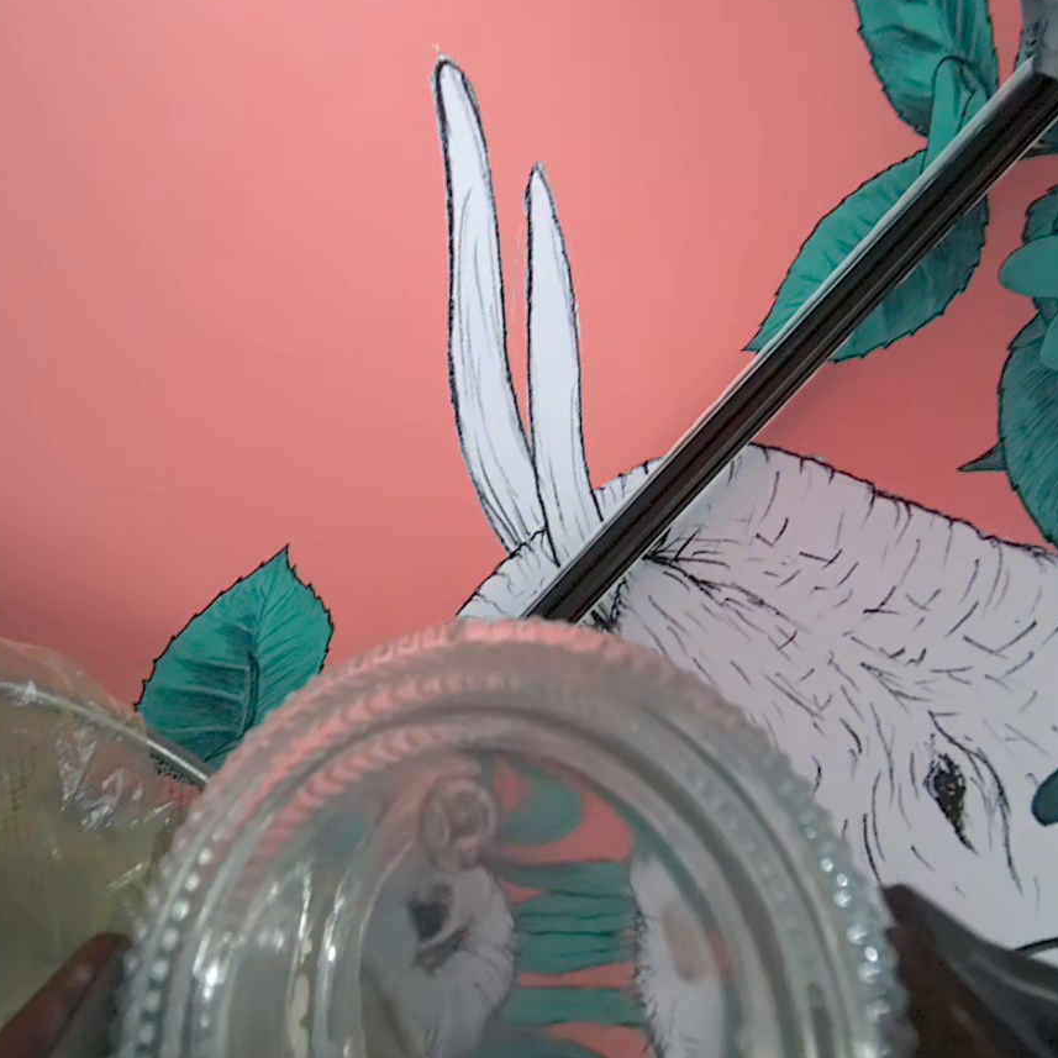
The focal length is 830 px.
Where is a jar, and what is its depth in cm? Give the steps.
Location: (368, 980)
Endpoints: (137, 944), (887, 944)
Apparent size = 887 - 137 = 750 px
Actual size ≈ 7.1 cm
Distance from the camera = focal length * actual size / apparent size = 830 * 7.1 / 750 = 7.9 cm
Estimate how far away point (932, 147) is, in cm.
73.1
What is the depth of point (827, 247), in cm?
73.6
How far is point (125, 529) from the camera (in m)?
0.503
